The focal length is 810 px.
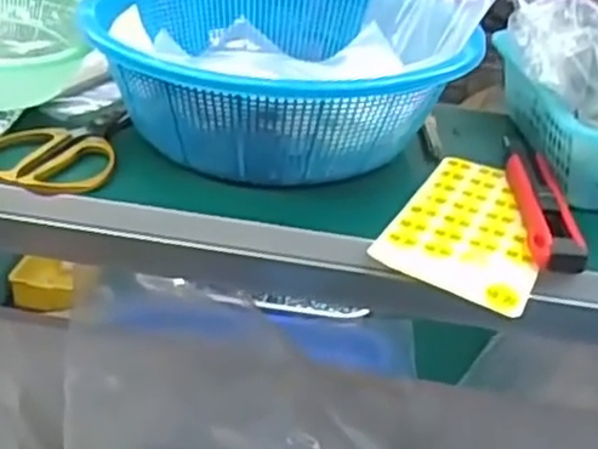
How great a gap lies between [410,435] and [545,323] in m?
0.156

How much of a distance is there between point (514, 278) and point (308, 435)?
0.256 metres

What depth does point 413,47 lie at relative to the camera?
0.649m

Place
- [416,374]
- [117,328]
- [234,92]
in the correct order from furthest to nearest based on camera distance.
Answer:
[416,374] → [117,328] → [234,92]

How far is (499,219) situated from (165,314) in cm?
26.4

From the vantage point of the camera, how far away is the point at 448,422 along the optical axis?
72.5cm

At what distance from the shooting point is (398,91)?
523 mm

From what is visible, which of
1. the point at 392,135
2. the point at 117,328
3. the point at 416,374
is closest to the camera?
the point at 392,135

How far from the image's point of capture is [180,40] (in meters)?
0.677

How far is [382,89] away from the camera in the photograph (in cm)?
51.6

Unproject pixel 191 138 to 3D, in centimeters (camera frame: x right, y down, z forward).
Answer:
(-7.1, -5.6, 52.9)

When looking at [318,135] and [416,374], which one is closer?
[318,135]

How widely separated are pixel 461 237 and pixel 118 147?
245 millimetres

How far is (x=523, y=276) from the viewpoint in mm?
484

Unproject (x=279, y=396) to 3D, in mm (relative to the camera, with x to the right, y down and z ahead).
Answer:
(-16, 141, 663)

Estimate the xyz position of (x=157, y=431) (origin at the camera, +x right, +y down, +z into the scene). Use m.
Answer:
(-0.122, 0.178, 0.685)

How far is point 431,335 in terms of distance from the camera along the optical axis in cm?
72.2

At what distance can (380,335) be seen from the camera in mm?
731

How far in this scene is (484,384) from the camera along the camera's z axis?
709 millimetres

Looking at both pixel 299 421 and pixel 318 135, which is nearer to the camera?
pixel 318 135

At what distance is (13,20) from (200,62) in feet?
0.555

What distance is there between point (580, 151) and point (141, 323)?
13.59 inches

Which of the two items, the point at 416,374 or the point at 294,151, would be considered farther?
the point at 416,374
